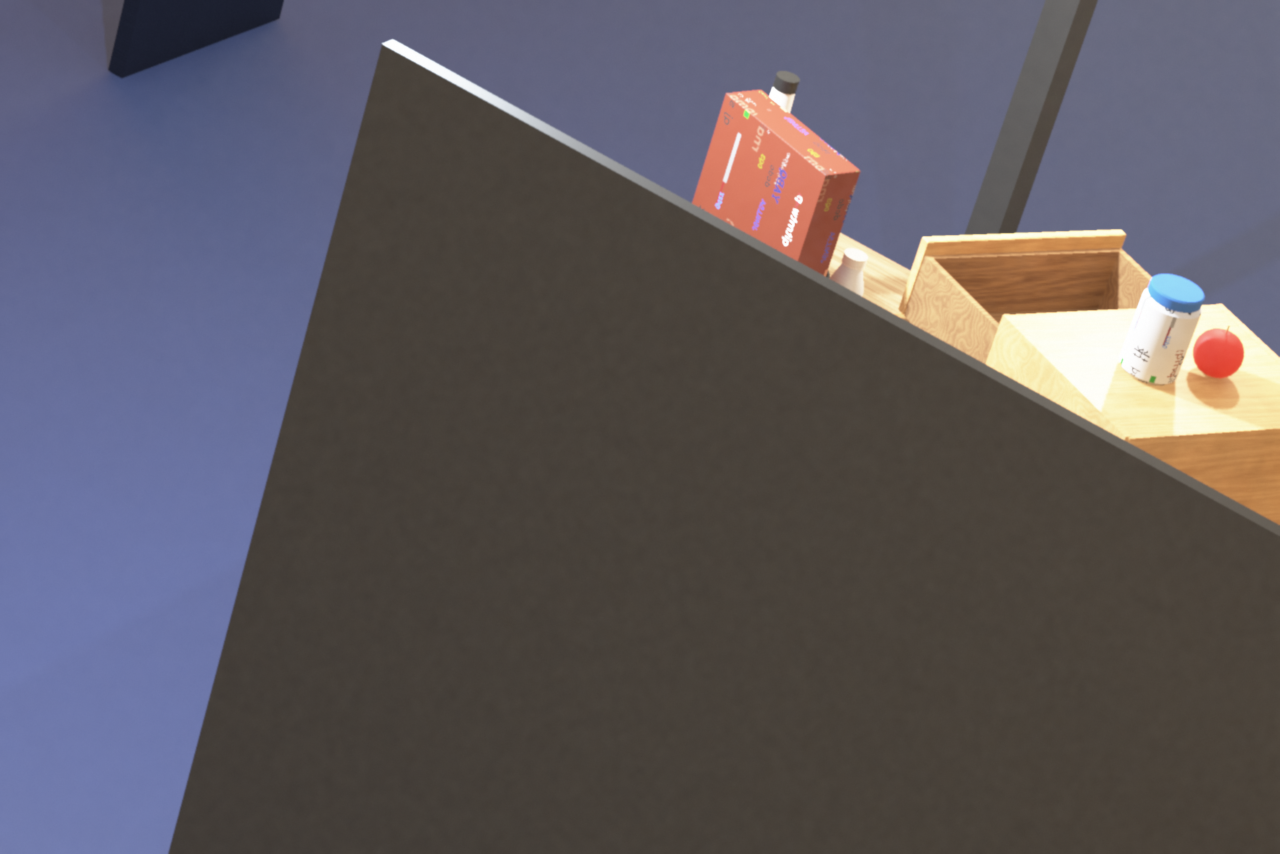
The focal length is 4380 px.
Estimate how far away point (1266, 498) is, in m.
5.166
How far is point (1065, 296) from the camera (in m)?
5.466
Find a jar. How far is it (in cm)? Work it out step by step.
Location: (1162, 329)
Endpoints: (1143, 381), (1181, 278)
Apparent span = √((1181 - 1143)² + (381 - 278)²) = 110 px
Real span ≈ 12.8 cm
Depth = focal length · real span / apparent span = 4380 · 12.8 / 110 = 509.7 cm
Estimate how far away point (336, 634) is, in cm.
498.3
